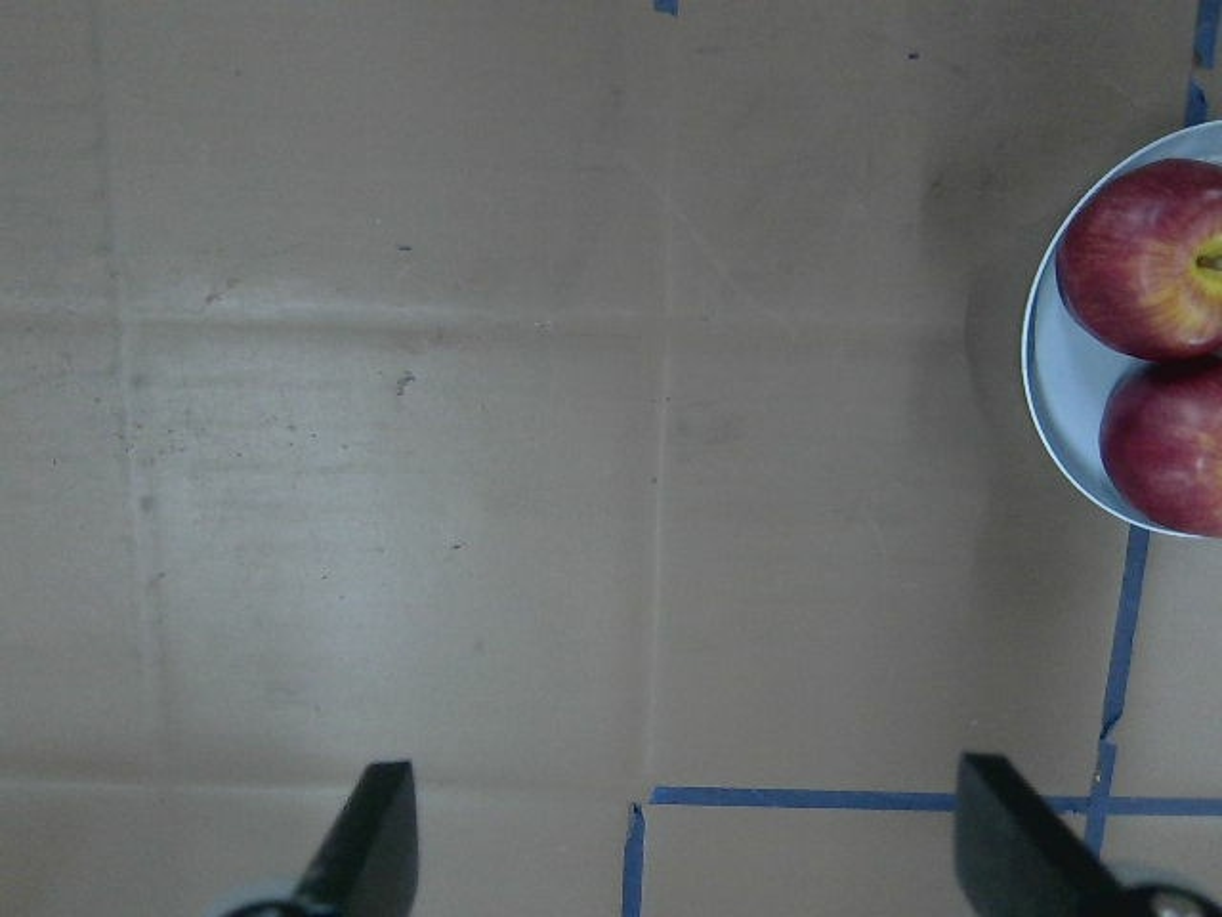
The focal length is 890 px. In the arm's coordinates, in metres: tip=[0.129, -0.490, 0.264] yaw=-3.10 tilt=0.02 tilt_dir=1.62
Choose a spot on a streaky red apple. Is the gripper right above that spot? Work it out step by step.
Streaky red apple: at (1138, 256)
Where the gripper would land: (644, 515)
Error right in the image ~ 0.185 m
Error up in the image ~ 0.106 m
Image right, in the arm's axes = (cos(yaw), sin(yaw)) = (cos(-3.10), sin(-3.10)) = (-0.999, -0.042)
Image up, in the arm's axes = (-sin(yaw), cos(yaw)) = (0.042, -0.999)
Move = error right * image right + error up * image up = 0.185 * (-0.999, -0.042) + 0.106 * (0.042, -0.999) = (-0.180, -0.114) m
Goal = tip + move = (0.129, -0.490) + (-0.180, -0.114) = (-0.051, -0.604) m
Distance to move = sqrt((-0.180)**2 + (-0.114)**2) = 0.213 m
Lined up (within 0.02 m)? 0.213 >= 0.02, so no
